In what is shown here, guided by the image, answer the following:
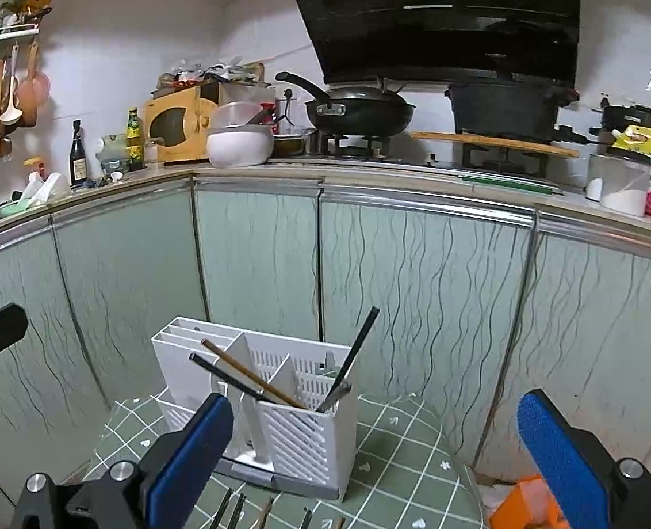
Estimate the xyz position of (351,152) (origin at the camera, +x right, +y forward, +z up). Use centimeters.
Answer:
(7.3, 104.7, 34.3)

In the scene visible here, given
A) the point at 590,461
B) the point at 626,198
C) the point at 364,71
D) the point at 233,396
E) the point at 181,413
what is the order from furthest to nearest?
the point at 364,71 → the point at 626,198 → the point at 181,413 → the point at 233,396 → the point at 590,461

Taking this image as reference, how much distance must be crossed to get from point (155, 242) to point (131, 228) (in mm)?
95

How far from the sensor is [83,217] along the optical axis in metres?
0.709

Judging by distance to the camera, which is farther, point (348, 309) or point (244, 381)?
point (348, 309)

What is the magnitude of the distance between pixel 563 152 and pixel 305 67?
1092 millimetres

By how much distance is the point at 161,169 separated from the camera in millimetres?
1118

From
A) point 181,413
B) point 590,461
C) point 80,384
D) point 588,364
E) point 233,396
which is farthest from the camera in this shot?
point 80,384

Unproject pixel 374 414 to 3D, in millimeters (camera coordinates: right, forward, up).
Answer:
(72, 502, -227)

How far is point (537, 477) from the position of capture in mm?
504

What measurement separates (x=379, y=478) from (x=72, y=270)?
31.65 inches

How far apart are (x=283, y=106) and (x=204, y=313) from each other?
0.907 m

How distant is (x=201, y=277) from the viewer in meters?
1.089

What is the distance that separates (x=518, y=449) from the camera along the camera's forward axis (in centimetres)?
65.2

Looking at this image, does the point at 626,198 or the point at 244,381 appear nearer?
the point at 244,381

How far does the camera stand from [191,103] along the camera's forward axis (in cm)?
113.2

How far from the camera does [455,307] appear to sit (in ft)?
2.186

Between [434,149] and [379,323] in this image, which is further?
[434,149]

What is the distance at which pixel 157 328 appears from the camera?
0.963 m

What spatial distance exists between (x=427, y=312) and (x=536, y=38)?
0.851m

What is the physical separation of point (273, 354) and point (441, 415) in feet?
1.818

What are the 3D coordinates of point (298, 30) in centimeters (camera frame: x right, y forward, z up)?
(-15.2, 128.5, 100.9)

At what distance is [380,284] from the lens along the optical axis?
0.747 m
